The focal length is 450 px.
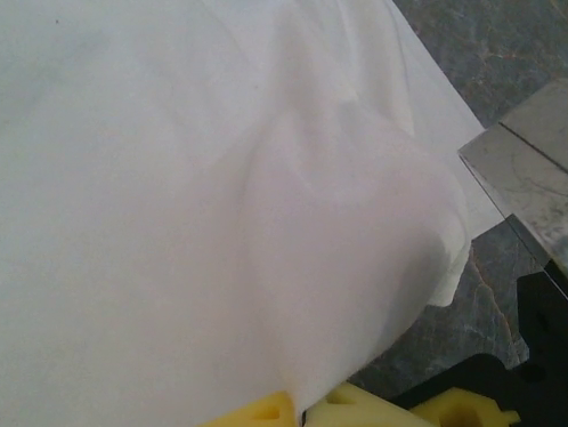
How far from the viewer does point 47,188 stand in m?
0.15

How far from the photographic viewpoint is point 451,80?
0.29 meters

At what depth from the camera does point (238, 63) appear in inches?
8.52

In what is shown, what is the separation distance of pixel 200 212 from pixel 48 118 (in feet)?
0.21

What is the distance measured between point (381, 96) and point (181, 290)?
15.7cm

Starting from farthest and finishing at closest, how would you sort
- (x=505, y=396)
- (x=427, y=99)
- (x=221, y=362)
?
1. (x=427, y=99)
2. (x=221, y=362)
3. (x=505, y=396)

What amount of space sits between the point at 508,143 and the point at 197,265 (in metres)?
0.12

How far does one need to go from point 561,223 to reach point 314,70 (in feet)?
0.63

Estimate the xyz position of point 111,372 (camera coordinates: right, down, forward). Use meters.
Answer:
(-0.054, 0.049, 0.138)

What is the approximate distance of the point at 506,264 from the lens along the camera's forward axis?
0.769 ft

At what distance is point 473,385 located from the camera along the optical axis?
111 millimetres

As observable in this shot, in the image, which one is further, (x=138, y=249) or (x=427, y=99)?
(x=427, y=99)

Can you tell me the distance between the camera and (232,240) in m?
0.17

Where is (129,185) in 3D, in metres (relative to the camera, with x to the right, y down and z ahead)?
(-0.057, -0.010, 0.167)

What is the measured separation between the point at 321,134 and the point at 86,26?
10.8 centimetres

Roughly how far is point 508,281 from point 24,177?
224mm

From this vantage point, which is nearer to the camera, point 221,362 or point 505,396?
point 505,396

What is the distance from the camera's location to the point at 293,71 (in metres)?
0.23

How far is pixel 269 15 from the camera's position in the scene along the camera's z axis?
241 mm

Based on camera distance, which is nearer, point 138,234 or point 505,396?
point 505,396

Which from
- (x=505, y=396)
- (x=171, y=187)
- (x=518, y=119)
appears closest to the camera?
(x=518, y=119)

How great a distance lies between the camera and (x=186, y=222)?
6.70 inches

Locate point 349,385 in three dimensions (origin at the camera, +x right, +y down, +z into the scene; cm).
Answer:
(1.2, 3.1, 8.0)
